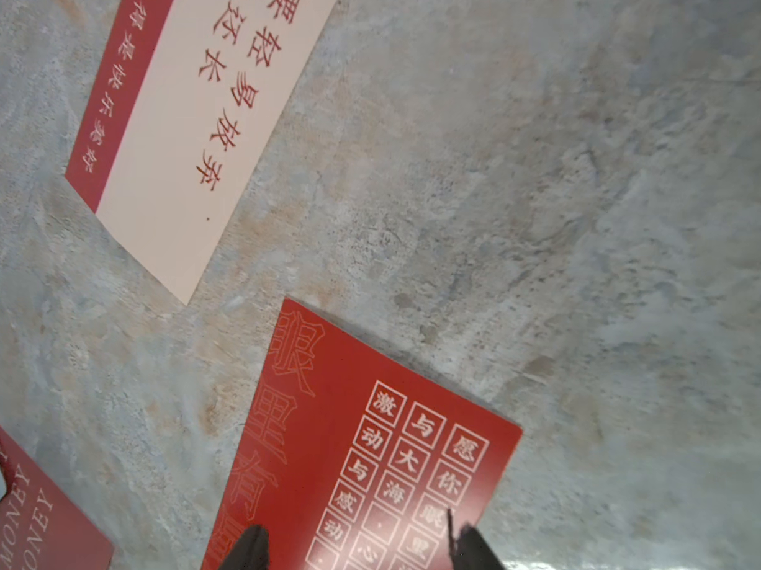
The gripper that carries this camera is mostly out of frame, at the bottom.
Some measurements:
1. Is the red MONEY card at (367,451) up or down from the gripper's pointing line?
down
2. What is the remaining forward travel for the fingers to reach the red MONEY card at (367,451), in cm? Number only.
5.4
